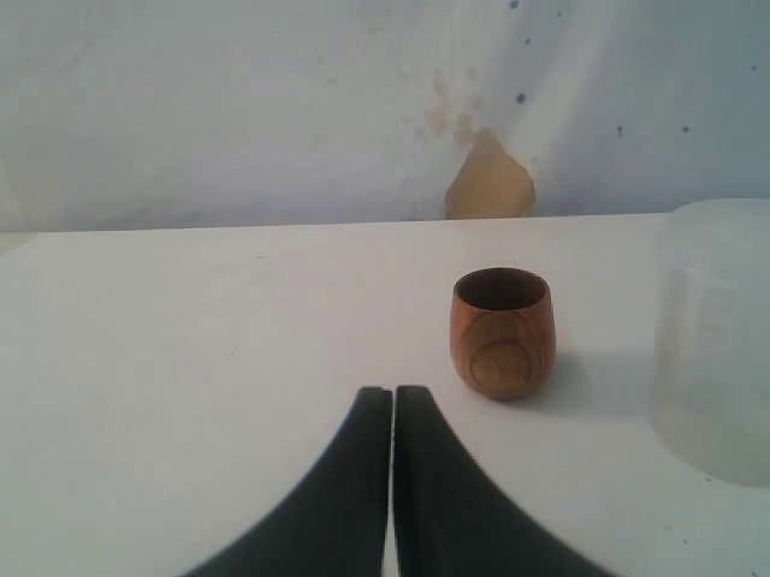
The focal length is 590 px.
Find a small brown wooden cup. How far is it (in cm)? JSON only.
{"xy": [501, 325], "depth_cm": 38.7}
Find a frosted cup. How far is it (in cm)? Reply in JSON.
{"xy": [712, 337], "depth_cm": 46.5}
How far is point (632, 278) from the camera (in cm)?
57.0
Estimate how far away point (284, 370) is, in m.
0.479
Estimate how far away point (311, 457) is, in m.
0.387
